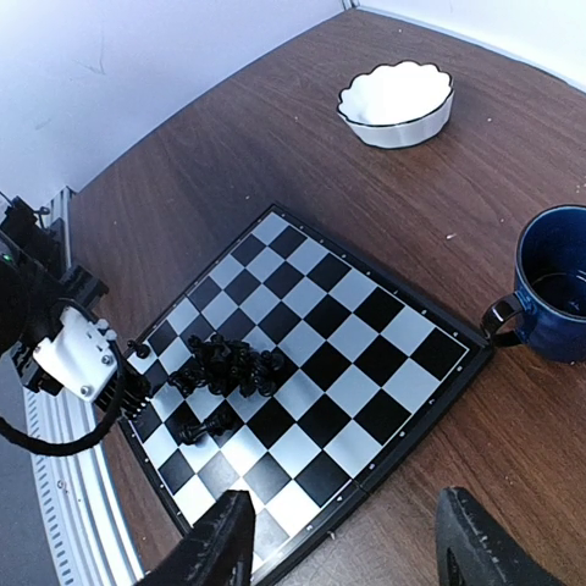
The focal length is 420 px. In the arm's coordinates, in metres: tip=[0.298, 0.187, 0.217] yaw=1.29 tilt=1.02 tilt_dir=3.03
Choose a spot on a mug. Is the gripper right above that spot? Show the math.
Mug: pixel (580, 263)
Where the gripper would land: (428, 522)
Gap right in the picture ≈ 0.144 m
Gap up in the picture ≈ 0.166 m
Picture right, in the arm's axes = (cos(yaw), sin(yaw)) = (cos(1.29), sin(1.29)) = (0.277, 0.961)
Picture up, in the arm's axes = (-sin(yaw), cos(yaw)) = (-0.961, 0.277)
Move = gap right × picture right + gap up × picture up = 0.144 × (0.277, 0.961) + 0.166 × (-0.961, 0.277) = (-0.120, 0.184) m
New position = tip + move = (0.298, 0.187) + (-0.120, 0.184) = (0.178, 0.371) m
Length of the move = √((-0.120)² + 0.184²) = 0.220 m
Lined up (within 0.02 m)? 0.220 ≥ 0.02, so no
